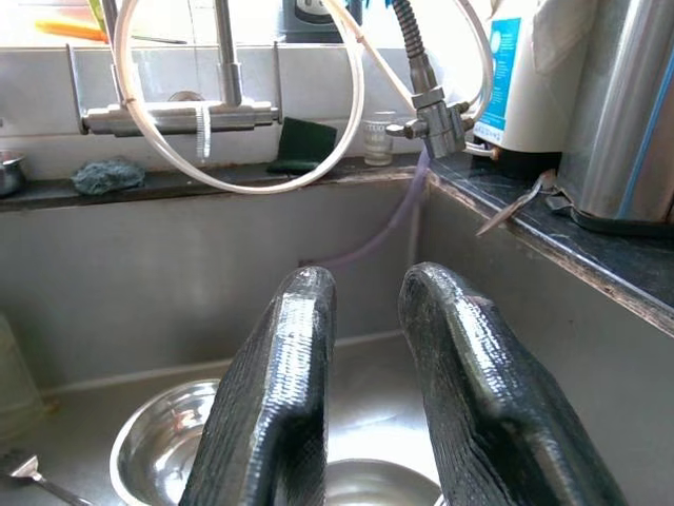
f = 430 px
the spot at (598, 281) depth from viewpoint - 267 mm.
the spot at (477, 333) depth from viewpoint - 67 mm.
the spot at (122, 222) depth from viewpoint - 423 mm.
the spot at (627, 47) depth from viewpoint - 278 mm.
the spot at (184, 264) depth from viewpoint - 458 mm.
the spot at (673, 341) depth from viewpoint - 222 mm.
